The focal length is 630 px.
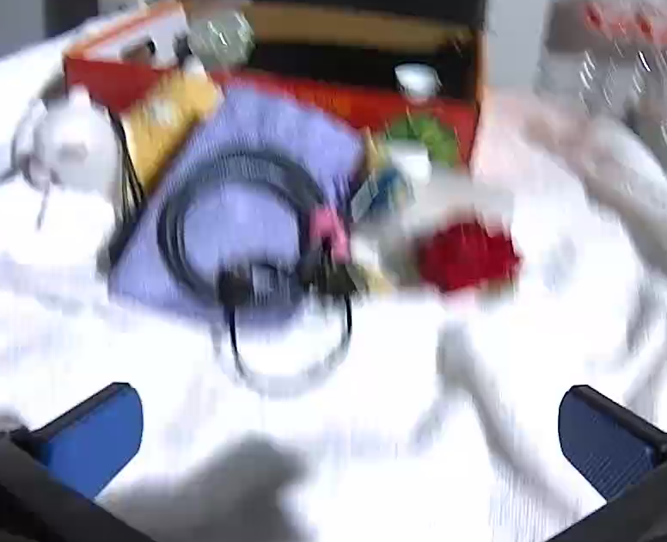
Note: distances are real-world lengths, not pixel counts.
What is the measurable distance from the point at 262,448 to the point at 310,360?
0.188 feet

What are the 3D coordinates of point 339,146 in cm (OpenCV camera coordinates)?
(0.3, -7.0, 35.6)

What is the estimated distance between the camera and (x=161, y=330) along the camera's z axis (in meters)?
0.312

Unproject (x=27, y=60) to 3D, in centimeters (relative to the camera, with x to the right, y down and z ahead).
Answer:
(-30.3, -20.3, 55.7)

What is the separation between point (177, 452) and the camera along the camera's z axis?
25.4cm

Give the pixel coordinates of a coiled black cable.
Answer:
(238, 210)

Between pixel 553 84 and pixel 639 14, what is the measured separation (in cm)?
15.0

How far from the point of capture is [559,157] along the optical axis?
495 mm

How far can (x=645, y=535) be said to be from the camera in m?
0.061

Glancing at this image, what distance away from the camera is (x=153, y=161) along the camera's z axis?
400 mm

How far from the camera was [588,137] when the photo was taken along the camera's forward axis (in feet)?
1.613

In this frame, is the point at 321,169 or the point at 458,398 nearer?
the point at 458,398

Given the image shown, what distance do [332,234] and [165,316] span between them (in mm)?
95

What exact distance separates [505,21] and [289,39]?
284mm

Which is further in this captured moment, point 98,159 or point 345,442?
point 98,159

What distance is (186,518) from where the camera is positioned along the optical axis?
0.225 metres

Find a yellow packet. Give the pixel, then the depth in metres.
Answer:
[169,116], 0.394 metres

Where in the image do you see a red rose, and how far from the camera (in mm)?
(466, 253), 323 mm

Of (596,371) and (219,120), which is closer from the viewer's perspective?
(596,371)

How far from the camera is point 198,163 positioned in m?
0.335

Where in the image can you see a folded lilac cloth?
(282, 135)
